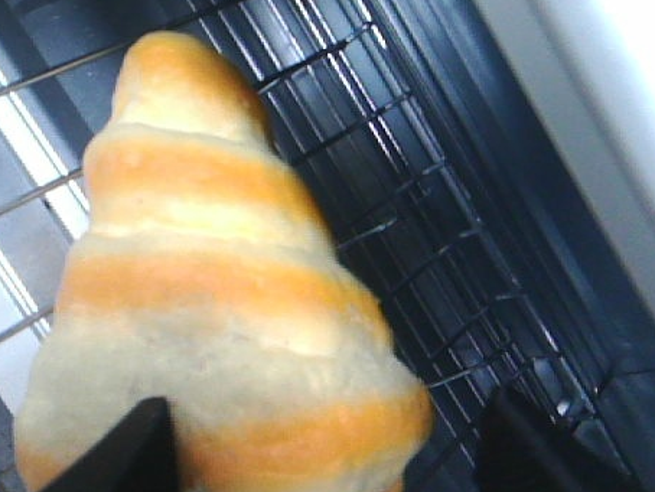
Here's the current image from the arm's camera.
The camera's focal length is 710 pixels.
1. Where along the depth axis is the spot at pixel (65,68), counting from the camera (cm)? Number only.
21.2
2. Estimate the distance between the camera and the spot at pixel (586,188). I need it in cm. Number only.
10.8
3. In this picture, how far from the camera is the spot at pixel (528,23) (cm)? Number only.
9.9
4. ok so the spot at pixel (390,77) and the spot at pixel (163,237), which one is further away from the camera in this shot
spot at pixel (390,77)
5. Taking 10 centimeters as the threshold, is the spot at pixel (22,238) beyond it from the camera?
yes
